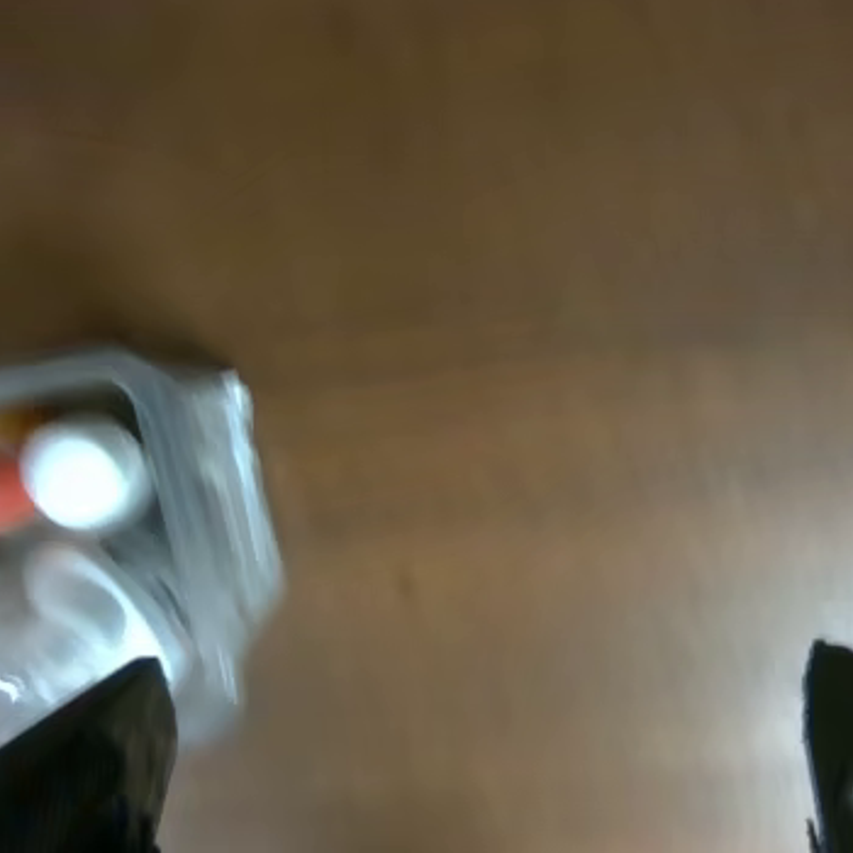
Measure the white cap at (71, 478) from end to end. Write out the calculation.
True span: about 3.5 cm
Opposite edges: (30, 493), (143, 455)
Span in the image = sqrt((143 - 30)^2 + (493 - 455)^2) = 119 px
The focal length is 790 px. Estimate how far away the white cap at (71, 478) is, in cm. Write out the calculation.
Depth = focal length * true span / span in the image = 790 * 3.5 / 119 = 23.2 cm
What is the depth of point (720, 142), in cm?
31.4
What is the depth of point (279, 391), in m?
0.345
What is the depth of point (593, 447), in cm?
33.6
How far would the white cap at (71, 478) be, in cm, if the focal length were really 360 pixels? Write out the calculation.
Depth = focal length * true span / span in the image = 360 * 3.5 / 119 = 10.6 cm
